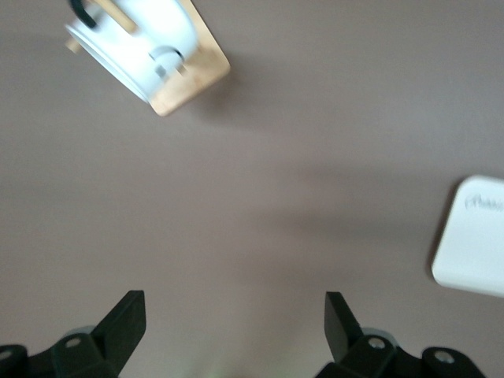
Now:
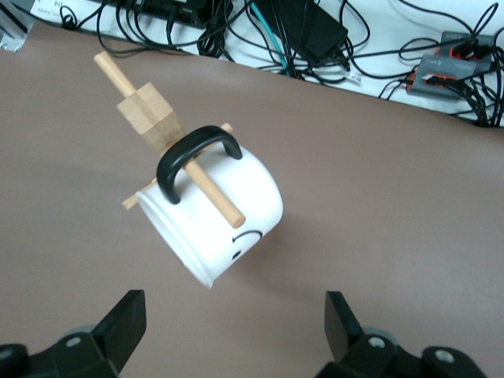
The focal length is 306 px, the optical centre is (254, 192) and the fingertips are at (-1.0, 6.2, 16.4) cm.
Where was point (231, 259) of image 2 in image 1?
[159, 76]
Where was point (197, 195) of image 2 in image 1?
[109, 19]
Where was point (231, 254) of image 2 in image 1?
[153, 69]
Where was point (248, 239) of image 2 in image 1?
[168, 58]
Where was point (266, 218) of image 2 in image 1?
[178, 37]
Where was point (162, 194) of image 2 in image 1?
[83, 23]
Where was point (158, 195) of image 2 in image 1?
[82, 26]
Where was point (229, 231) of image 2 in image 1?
[133, 42]
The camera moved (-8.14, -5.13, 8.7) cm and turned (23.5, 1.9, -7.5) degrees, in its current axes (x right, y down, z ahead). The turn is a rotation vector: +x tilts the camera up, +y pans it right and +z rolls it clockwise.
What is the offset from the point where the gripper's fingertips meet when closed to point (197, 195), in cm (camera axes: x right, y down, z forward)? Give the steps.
Same point in image 1: (109, 19)
Lens distortion: small
With the camera's turn undone = (109, 19) rotated by (-23.5, -1.9, 7.5) degrees = (130, 143)
Disparity in x = 130 - 197 = -67 px
Pixels from centre = 130 - 254 = -124 px
Depth = (focal length * move right - pixels from centre * move ahead) / disparity = (306 * (-8.14) - (-124) * 8.7) / (-67) = (-2490.84 - (-1078.8)) / (-67) = -1412.04 / (-67) = 21.1 cm
Right of the camera = (x - centre x) * depth / focal length = (197 - 254) * 21.1 / 306 = -3.9 cm
Down from the camera = (y - centre y) * depth / focal length = (195 - 192) * 21.1 / 306 = 0.2 cm
From the fingertips = (right, down, depth) - fingertips = (-3.9, 0.2, 21.1) - (-1.0, 6.2, 16.4) = (-2.9, -6.0, 4.7) cm
Would closing now pinch that exact spot? no
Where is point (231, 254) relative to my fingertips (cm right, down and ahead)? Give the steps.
Same point in image 1: (153, 69)
Lens distortion: small
With the camera's turn undone = (153, 69) rotated by (-23.5, -1.9, 7.5) degrees = (158, 188)
Disparity in x = 158 - 231 = -73 px
Pixels from centre = 158 - 254 = -96 px
Depth = (focal length * move right - pixels from centre * move ahead) / disparity = (306 * (-8.14) - (-96) * 8.7) / (-73) = (-2490.84 - (-835.2)) / (-73) = -1655.64 / (-73) = 22.7 cm
Right of the camera = (x - centre x) * depth / focal length = (231 - 254) * 22.7 / 306 = -1.7 cm
Down from the camera = (y - centre y) * depth / focal length = (254 - 192) * 22.7 / 306 = 4.6 cm
From the fingertips = (right, down, depth) - fingertips = (-1.7, 4.6, 22.7) - (-1.0, 6.2, 16.4) = (-0.7, -1.6, 6.3) cm
Would closing now pinch that exact spot? no
